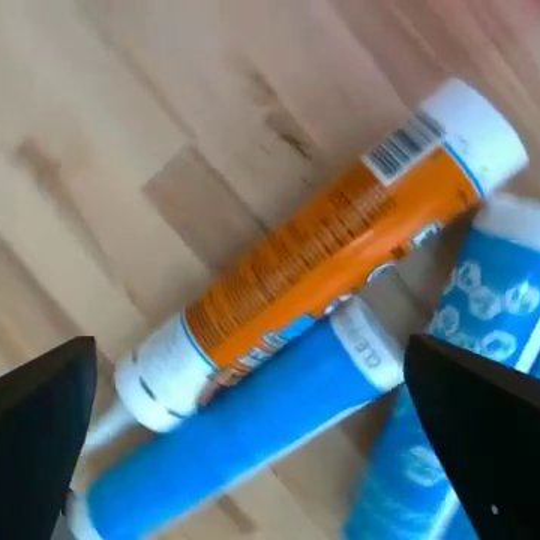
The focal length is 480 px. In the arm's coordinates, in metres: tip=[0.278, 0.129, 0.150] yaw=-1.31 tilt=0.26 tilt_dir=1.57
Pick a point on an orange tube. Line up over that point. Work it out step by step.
Orange tube: at (326, 285)
Going straight down, the gripper lands at: (301, 240)
Offset right in the image: about 0.012 m
Offset up in the image: about -0.019 m
Image right, in the arm's axes = (cos(yaw), sin(yaw)) = (cos(-1.31), sin(-1.31)) = (0.258, -0.966)
Image up, in the arm's axes = (-sin(yaw), cos(yaw)) = (0.966, 0.258)
Move = offset right * image right + offset up * image up = 0.012 * (0.258, -0.966) + (-0.019) * (0.966, 0.258) = (-0.015, -0.016) m
Target = tip + move = (0.278, 0.129) + (-0.015, -0.016) = (0.263, 0.113) m
Distance to move = sqrt((-0.015)^2 + (-0.016)^2) = 0.022 m
Already lined up (within 0.02 m)? 0.022 >= 0.02, so no
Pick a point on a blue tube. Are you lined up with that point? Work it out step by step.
Blue tube: at (236, 435)
Going straight down, the gripper lands at: (301, 240)
Offset right in the image: about -0.027 m
Offset up in the image: about -0.101 m
Image right, in the arm's axes = (cos(yaw), sin(yaw)) = (cos(-1.31), sin(-1.31)) = (0.258, -0.966)
Image up, in the arm's axes = (-sin(yaw), cos(yaw)) = (0.966, 0.258)
Move = offset right * image right + offset up * image up = -0.027 * (0.258, -0.966) + (-0.101) * (0.966, 0.258) = (-0.105, 0.000) m
Target = tip + move = (0.278, 0.129) + (-0.105, 0.000) = (0.173, 0.129) m
Distance to move = sqrt((-0.105)^2 + 0.000^2) = 0.105 m
Lined up (within 0.02 m)? 0.105 >= 0.02, so no
